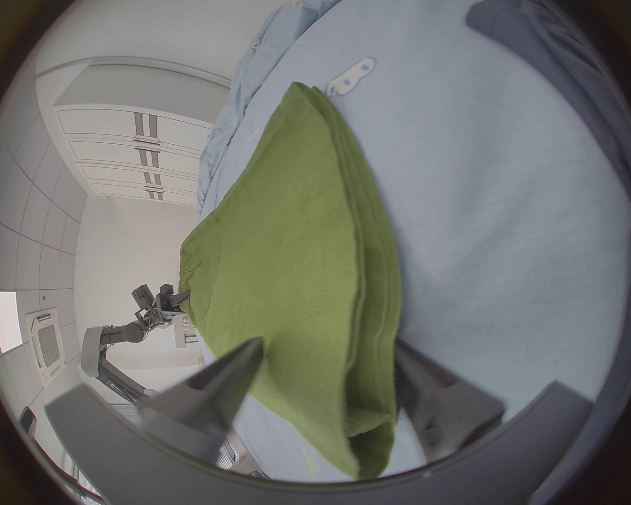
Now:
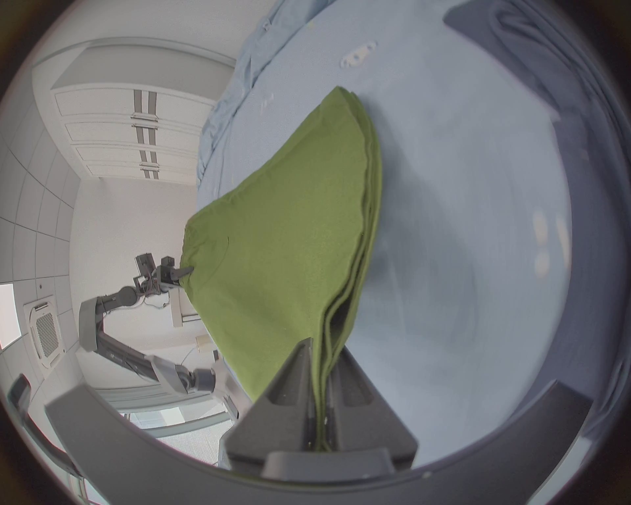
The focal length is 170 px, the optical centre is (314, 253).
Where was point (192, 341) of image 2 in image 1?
[195, 362]
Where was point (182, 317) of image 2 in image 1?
[185, 337]
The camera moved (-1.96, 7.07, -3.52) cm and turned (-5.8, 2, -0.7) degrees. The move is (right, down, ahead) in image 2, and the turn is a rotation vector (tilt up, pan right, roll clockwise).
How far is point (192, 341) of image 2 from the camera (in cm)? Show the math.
Match in image 1: (195, 362)
Lens distortion: too large to triangulate
Depth by eye: about 268.8 cm
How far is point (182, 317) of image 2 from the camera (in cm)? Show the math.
Match in image 1: (185, 337)
Lens distortion: too large to triangulate
Depth by eye: about 256.9 cm
